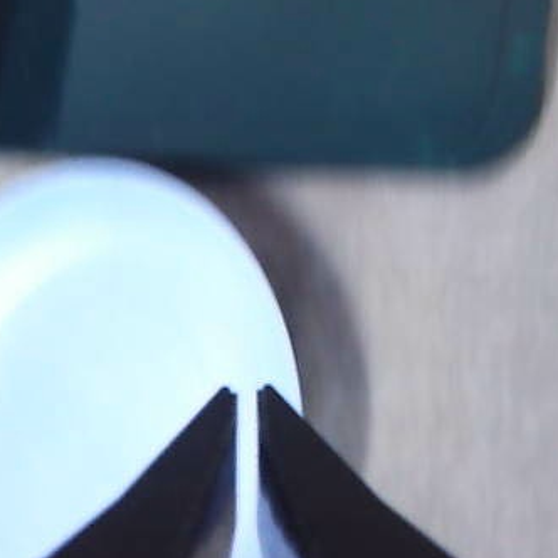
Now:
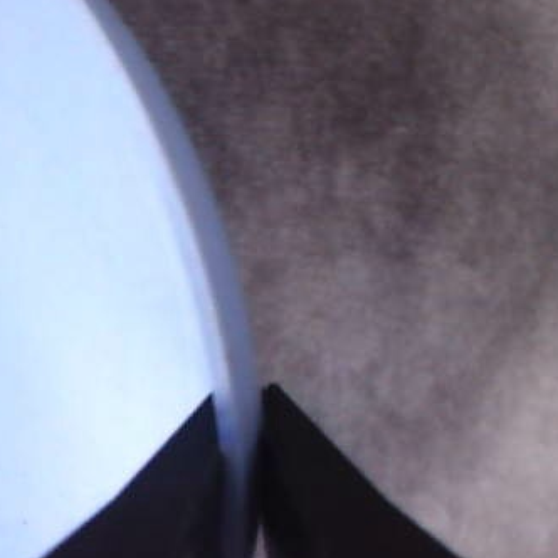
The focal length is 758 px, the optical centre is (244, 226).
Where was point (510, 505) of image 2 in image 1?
out of view
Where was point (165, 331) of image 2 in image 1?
hidden
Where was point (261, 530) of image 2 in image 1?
on the gripper
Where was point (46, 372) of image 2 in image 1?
out of view
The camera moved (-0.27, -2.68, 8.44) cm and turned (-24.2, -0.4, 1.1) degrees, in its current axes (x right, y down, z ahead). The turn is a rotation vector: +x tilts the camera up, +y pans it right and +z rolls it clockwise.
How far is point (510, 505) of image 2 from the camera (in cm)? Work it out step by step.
Same point in image 1: out of view, so can't triangulate
Depth ≈ 15.8 cm
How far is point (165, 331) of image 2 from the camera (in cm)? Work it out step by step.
Same point in image 1: hidden, so can't triangulate
Depth ≈ 13.7 cm
